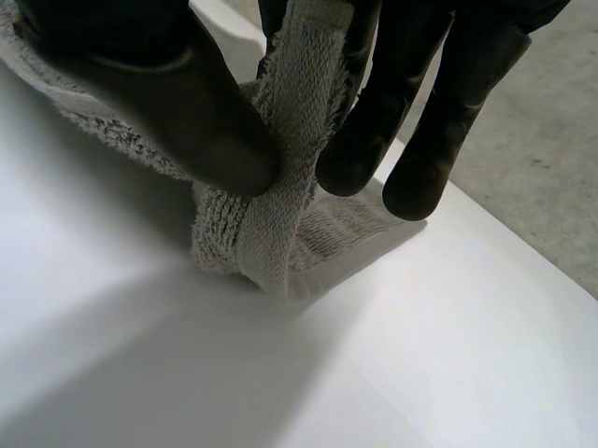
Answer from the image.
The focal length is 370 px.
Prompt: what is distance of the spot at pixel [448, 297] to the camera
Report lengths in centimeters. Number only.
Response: 30.0

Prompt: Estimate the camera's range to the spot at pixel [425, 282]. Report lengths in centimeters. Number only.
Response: 29.7

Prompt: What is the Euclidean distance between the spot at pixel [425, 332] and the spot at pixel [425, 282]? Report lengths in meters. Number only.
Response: 0.060

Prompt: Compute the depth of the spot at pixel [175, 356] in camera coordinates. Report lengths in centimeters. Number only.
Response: 14.7

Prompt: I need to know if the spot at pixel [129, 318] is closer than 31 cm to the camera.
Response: yes

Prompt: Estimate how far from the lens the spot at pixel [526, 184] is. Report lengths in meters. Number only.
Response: 0.599

